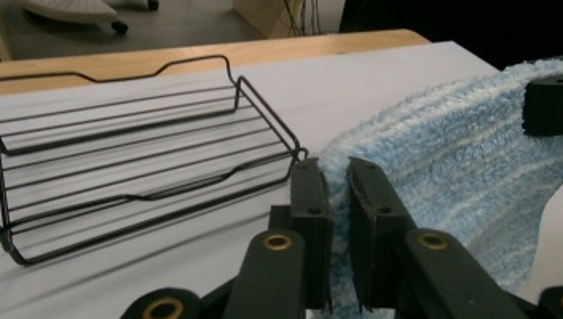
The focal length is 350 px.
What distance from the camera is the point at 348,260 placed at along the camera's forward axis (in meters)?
0.093

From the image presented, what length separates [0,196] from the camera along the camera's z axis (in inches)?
9.07

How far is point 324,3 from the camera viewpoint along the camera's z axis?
186.4 centimetres

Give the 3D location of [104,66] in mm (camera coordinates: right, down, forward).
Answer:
(-210, -111, 419)

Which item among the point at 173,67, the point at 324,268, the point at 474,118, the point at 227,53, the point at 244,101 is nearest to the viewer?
the point at 324,268

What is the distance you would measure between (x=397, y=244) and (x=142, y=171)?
256mm

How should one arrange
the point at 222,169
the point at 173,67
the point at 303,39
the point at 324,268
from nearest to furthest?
1. the point at 324,268
2. the point at 222,169
3. the point at 173,67
4. the point at 303,39

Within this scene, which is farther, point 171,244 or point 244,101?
point 244,101

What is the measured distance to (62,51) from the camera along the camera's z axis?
1.464m

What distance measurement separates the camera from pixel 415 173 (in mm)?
110

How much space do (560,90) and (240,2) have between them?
214.5 centimetres

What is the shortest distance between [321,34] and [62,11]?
1.222 metres

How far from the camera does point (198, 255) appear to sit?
0.788 feet

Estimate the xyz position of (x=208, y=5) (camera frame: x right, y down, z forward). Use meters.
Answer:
(-0.438, -0.926, 2.110)

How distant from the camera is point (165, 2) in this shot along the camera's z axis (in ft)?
6.609

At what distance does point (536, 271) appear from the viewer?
0.283m

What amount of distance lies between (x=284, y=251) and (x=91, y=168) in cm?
26.1

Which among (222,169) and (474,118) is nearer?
(474,118)

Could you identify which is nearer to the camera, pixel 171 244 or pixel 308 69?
pixel 171 244

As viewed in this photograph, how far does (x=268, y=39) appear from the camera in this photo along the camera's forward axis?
74.51 inches

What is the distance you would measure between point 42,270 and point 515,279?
0.874ft

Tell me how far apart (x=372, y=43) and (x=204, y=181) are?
47.2cm

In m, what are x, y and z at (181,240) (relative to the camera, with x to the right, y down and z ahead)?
(-0.071, 0.057, 0.247)
